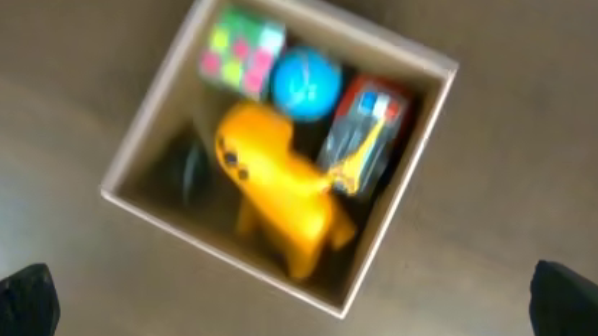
- The container at x=159, y=108 — how far ahead of the fingertips along the approach axis?
- The gripper's remaining advance to be level with the container at x=159, y=108 is 25.0 centimetres.
- do i go right to grab the container at x=159, y=108? Return a boolean.
- False
- Project the fingertip-to-yellow toy at x=278, y=186 vector onto the approach axis: how long is it?
- Moving straight along its axis, the tool tip reaches the level of the yellow toy at x=278, y=186 after 23.2 centimetres.
- lateral offset of the yellow toy at x=278, y=186 from the gripper fingers?
- To be in line with the yellow toy at x=278, y=186, the fingertips should slide 0.3 centimetres to the left.
